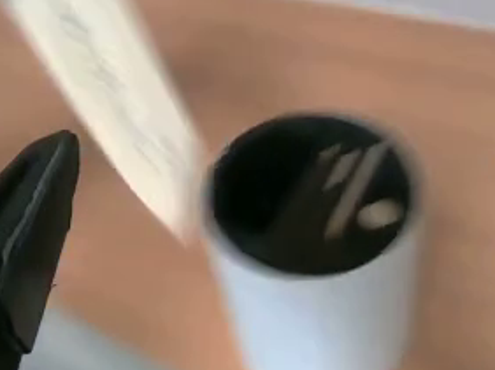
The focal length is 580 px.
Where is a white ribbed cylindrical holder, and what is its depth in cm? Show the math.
Location: (320, 304)
Edges: (215, 267), (416, 256)
Apparent size = sqrt((416 - 215)^2 + (267 - 256)^2) = 201 px
Physical size: about 12.8 cm
Distance = focal length * physical size / apparent size = 580 * 12.8 / 201 = 36.9 cm
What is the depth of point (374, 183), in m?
0.39
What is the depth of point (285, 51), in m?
0.85
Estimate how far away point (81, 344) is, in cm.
56.7
